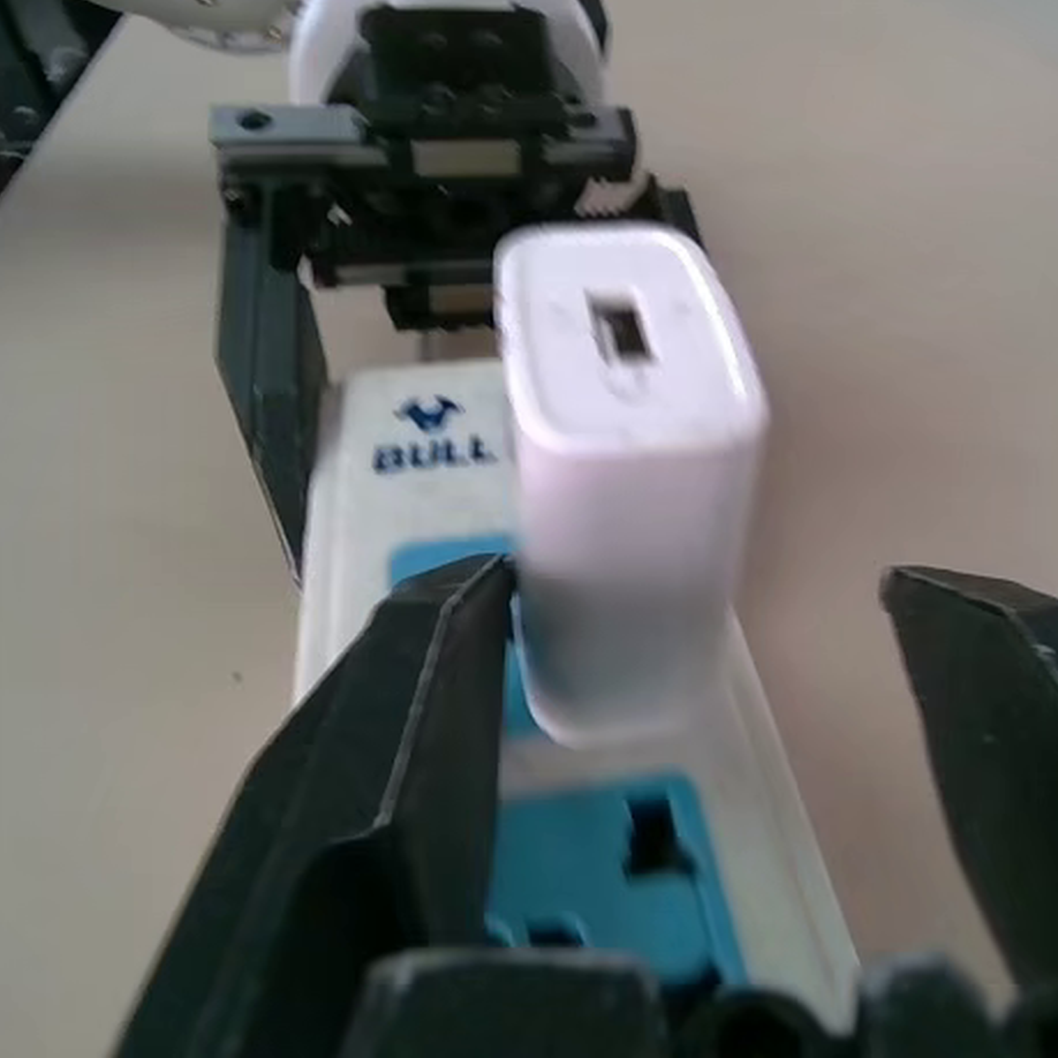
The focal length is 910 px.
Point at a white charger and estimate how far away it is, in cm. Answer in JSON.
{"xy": [637, 399], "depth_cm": 9.0}
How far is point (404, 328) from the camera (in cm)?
20.8
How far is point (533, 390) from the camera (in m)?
0.09
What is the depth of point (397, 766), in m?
0.06
